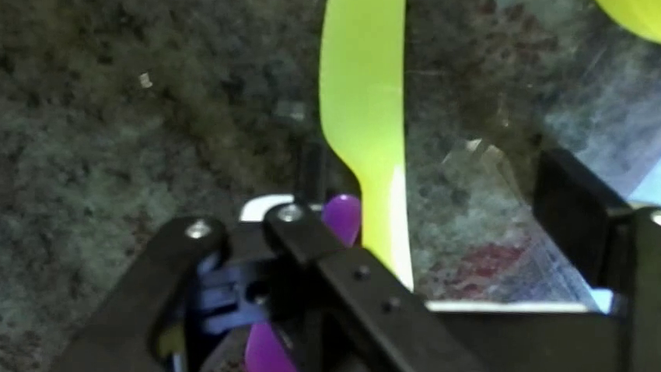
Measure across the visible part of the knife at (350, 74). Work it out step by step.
Physical size ≈ 2.3 cm
Edges: (319, 74), (403, 74)
Apparent size = 403 − 319 = 84 px
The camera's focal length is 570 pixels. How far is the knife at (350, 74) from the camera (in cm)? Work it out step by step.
Depth = focal length × physical size ÷ apparent size = 570 × 2.3 ÷ 84 = 15.6 cm
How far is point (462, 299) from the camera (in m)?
0.182
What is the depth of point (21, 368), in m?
0.195
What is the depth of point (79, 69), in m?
0.155
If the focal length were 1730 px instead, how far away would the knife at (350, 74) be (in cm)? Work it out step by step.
Depth = focal length × physical size ÷ apparent size = 1730 × 2.3 ÷ 84 = 47.4 cm
